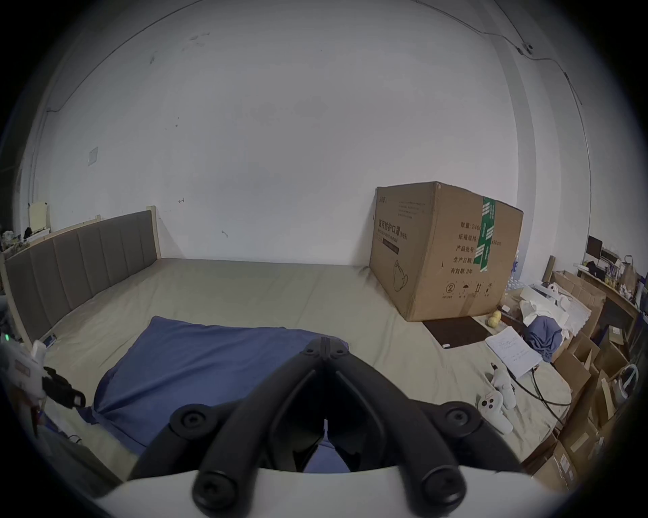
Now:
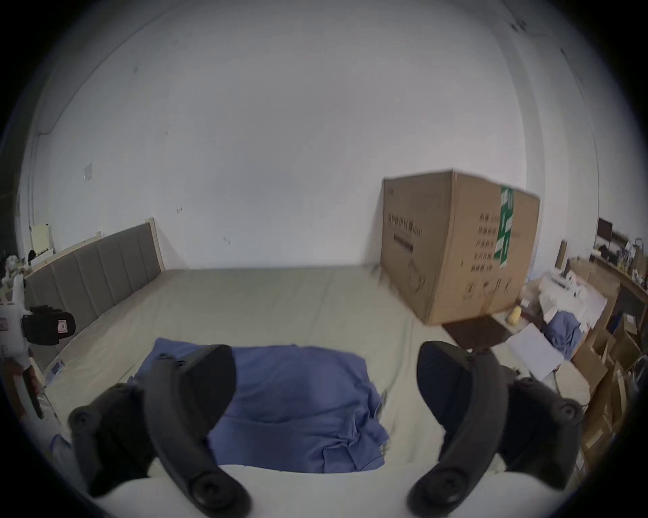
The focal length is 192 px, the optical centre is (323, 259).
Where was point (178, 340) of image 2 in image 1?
[173, 319]
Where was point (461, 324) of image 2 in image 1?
[440, 322]
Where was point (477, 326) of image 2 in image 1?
[456, 324]
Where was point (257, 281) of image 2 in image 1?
[251, 273]
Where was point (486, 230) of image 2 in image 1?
[466, 236]
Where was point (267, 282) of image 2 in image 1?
[261, 275]
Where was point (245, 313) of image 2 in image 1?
[239, 300]
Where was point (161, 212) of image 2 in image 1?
[162, 201]
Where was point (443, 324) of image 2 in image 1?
[424, 321]
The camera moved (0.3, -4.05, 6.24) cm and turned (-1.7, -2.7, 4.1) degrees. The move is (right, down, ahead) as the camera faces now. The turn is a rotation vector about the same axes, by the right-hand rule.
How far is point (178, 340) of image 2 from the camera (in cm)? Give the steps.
In image 1: (173, 319)
Lens distortion: too large to triangulate
Depth ≈ 48.0 cm
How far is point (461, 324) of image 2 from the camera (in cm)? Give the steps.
In image 1: (440, 322)
Lens distortion: too large to triangulate
Depth ≈ 54.4 cm
